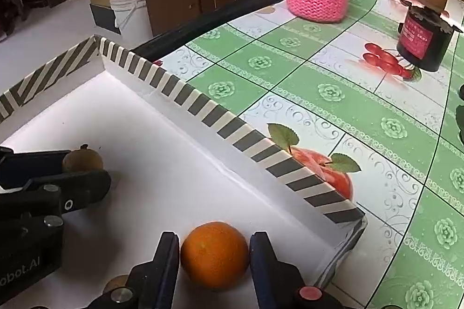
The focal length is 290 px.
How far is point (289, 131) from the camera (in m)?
0.19
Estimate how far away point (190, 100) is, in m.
0.16
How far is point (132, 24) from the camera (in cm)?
158.1
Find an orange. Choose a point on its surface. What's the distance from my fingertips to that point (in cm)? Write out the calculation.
Where the fingertips would meet: at (213, 246), depth ≈ 12.9 cm
Orange: at (215, 255), depth ≈ 10.9 cm
Forward = object depth - fingertip depth = 10.9 - 12.9 = -2.0 cm
Right of the fingertips ≈ 0.1 cm
Down from the fingertips ≈ -0.2 cm
Total distance = √(forward² + right² + down²) = √((-2.0)² + 0.1² + (-0.2)²) = 2.0 cm
